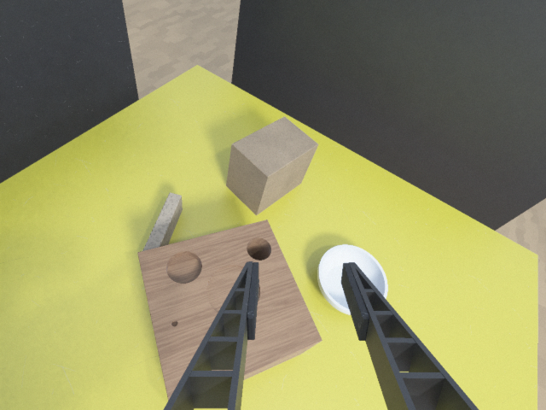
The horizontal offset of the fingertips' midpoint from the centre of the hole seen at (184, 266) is 9.5cm.
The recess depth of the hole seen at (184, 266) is 1.0cm.
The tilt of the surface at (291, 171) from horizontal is 90°.
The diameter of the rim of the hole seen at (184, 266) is 3.3cm.
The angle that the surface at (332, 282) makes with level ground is 0°.
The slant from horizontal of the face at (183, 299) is 0°.
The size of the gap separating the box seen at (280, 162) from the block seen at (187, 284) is 5.0cm.
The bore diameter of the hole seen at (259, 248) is 2.6cm.
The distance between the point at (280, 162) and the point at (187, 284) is 17.9cm.
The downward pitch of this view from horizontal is 53°.
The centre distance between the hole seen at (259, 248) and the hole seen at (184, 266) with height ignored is 7.6cm.
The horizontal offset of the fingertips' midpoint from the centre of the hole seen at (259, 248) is 10.2cm.
